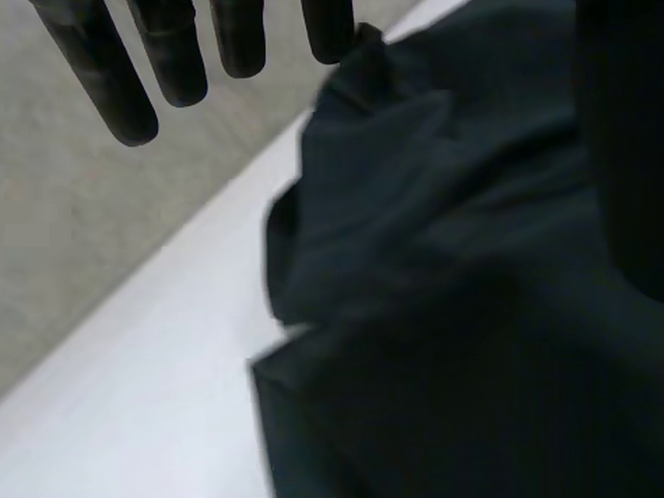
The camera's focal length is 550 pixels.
Looking at this photo, what's the depth of the point at 271,86, in centimeters? Answer: 70.6 cm
Looking at this photo, what's the depth of the point at 71,393, in centimeters? Answer: 49.1 cm
Looking at this photo, what's the depth of the point at 70,164, in centimeters? Answer: 62.3 cm
Looking at this photo, what's the depth of the point at 160,474, in centimeters? Answer: 30.0 cm
Looking at this photo, what's the depth of the point at 155,357, in centimeters? Answer: 42.9 cm
